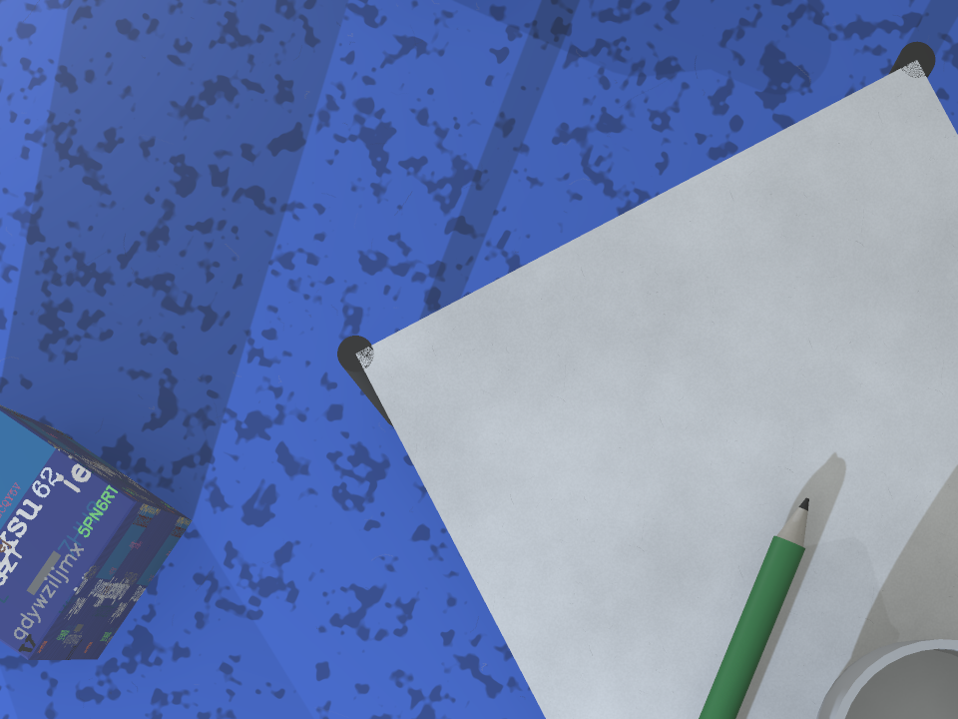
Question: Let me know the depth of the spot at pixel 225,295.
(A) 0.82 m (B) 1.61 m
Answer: B

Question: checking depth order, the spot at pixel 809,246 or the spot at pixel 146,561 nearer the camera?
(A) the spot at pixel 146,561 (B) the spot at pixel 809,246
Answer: B

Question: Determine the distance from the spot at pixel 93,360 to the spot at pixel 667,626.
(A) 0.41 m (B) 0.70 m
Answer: A

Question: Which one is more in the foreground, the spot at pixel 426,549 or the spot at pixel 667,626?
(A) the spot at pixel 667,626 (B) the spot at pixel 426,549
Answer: A

